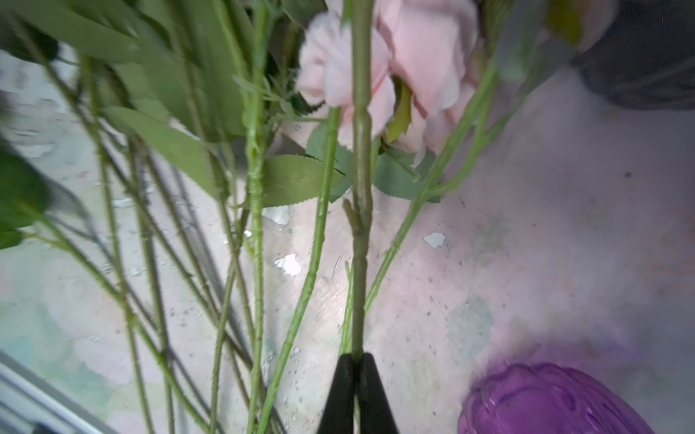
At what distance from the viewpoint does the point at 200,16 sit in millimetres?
93

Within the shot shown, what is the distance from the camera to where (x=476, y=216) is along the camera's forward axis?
5.68 inches

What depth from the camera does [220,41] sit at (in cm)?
9.8

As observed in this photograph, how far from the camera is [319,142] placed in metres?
0.14

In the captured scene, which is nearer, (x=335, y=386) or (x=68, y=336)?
(x=335, y=386)

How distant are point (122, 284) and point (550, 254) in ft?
0.92

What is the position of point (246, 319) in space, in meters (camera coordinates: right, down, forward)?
(-0.072, 0.058, 0.163)

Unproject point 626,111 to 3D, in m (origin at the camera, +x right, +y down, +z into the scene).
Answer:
(0.140, -0.056, 0.125)

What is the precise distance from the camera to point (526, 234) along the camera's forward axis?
0.475 ft

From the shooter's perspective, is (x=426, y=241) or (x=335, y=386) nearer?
(x=335, y=386)

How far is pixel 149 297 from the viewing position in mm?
174

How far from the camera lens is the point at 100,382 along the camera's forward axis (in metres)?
0.20

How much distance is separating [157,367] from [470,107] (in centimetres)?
26.4

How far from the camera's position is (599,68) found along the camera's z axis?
4.29 inches

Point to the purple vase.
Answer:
(545, 398)

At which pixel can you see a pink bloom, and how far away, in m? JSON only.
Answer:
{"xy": [398, 63], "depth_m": 0.086}

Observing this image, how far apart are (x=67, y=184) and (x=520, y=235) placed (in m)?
0.28

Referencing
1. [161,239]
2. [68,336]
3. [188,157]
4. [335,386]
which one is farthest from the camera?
[68,336]

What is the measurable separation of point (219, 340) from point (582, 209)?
0.769 ft
